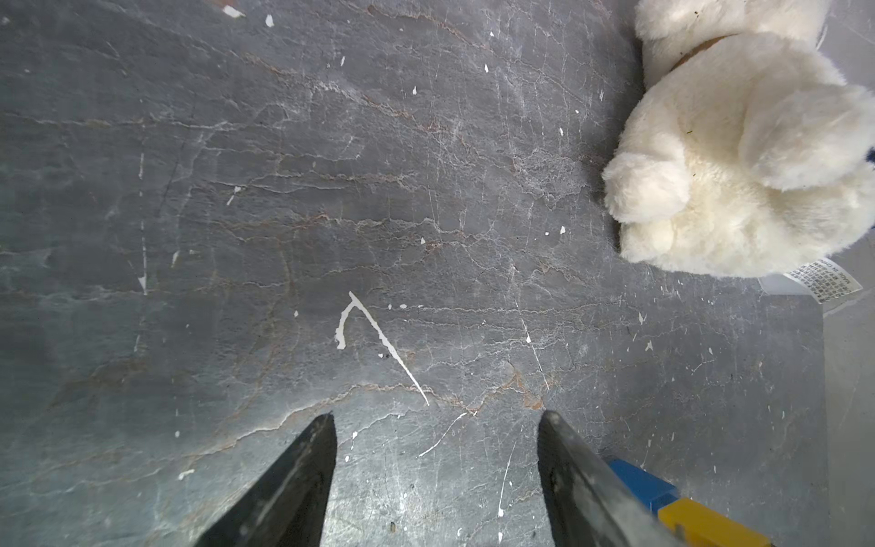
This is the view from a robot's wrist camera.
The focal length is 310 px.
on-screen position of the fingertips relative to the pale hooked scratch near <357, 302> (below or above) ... Below
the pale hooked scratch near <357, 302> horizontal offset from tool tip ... Left 1.5in
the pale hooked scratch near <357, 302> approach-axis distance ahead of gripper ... 2.5in
